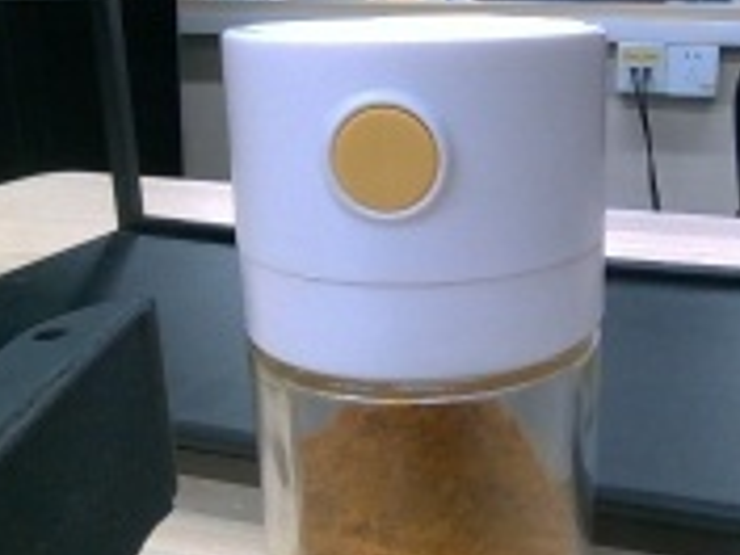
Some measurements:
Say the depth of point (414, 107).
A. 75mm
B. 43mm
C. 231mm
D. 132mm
D

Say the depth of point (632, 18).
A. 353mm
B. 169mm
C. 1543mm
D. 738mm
C

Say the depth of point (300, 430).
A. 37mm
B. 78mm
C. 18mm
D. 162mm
D

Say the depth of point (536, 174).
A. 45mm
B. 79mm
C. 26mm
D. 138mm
D

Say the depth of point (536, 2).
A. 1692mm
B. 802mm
A

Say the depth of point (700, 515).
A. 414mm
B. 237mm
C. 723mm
B

